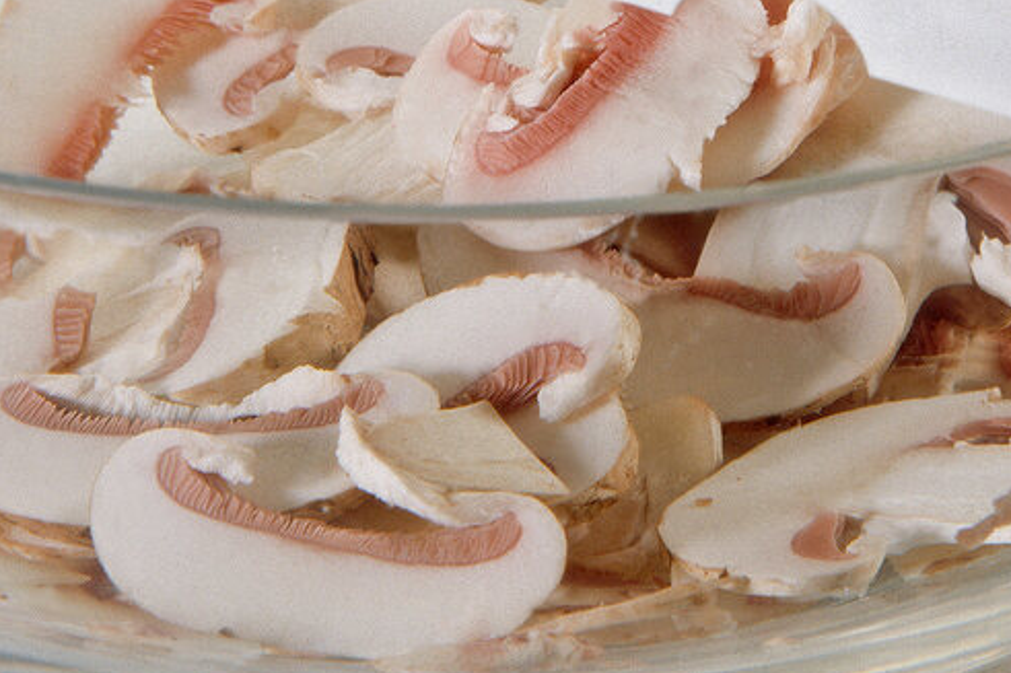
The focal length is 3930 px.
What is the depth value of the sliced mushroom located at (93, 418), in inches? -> 13.2 in
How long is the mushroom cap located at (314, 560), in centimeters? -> 3.9 cm
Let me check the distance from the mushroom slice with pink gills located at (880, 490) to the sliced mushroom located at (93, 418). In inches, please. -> 2.6 in
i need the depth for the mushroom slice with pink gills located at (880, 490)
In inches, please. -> 13.2 in
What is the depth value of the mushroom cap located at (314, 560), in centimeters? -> 32.9 cm
